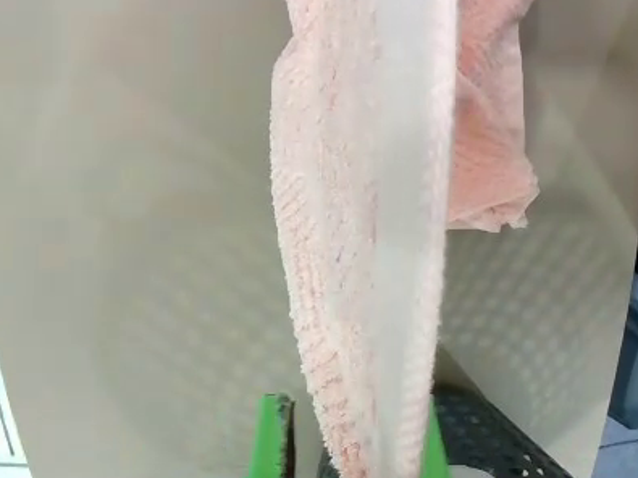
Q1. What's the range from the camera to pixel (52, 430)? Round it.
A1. 0.49 m or so.

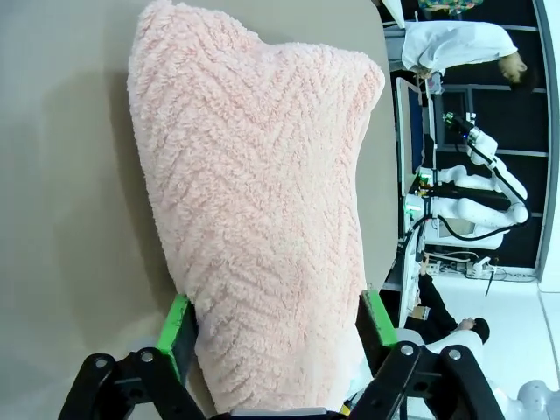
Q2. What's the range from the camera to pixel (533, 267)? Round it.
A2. 3.49 m or so.

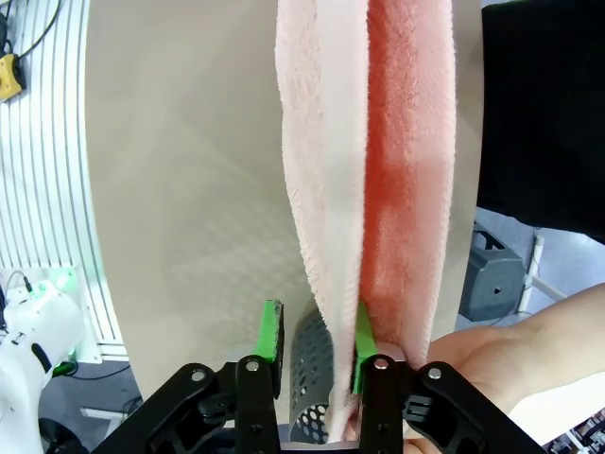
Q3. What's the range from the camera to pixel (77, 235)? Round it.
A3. 0.57 m or so.

